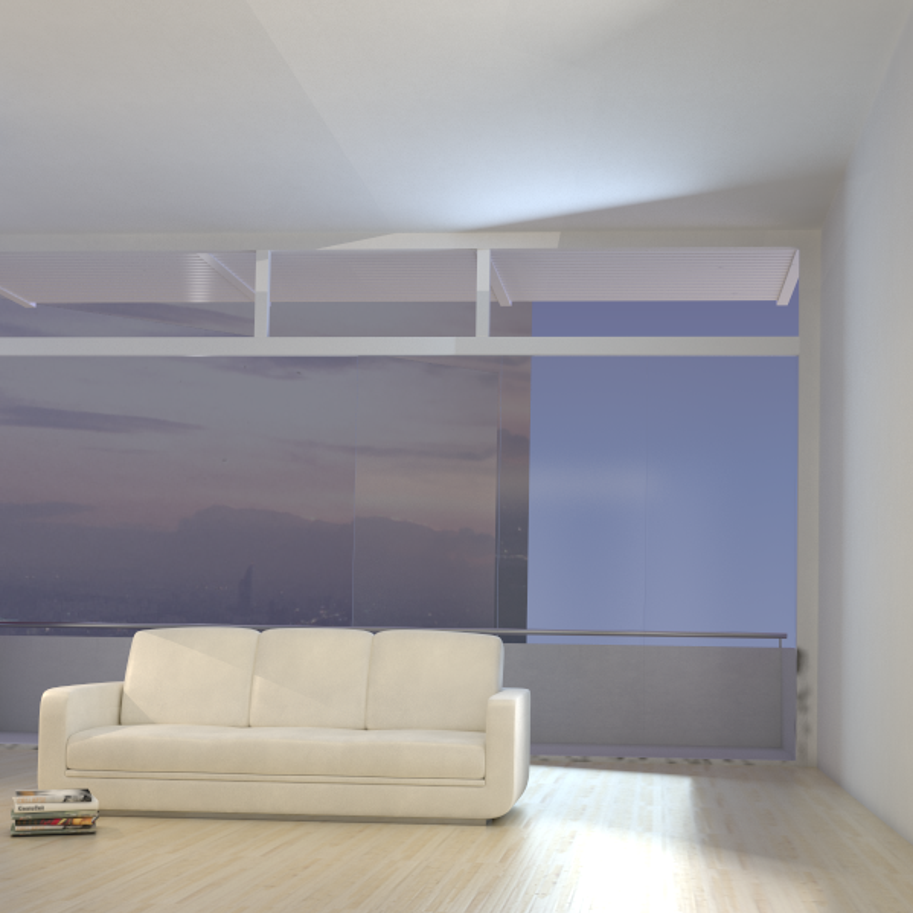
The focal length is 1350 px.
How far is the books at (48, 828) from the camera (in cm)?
558.7
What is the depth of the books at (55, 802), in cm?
559.1
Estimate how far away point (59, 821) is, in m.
5.580
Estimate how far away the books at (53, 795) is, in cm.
559.0
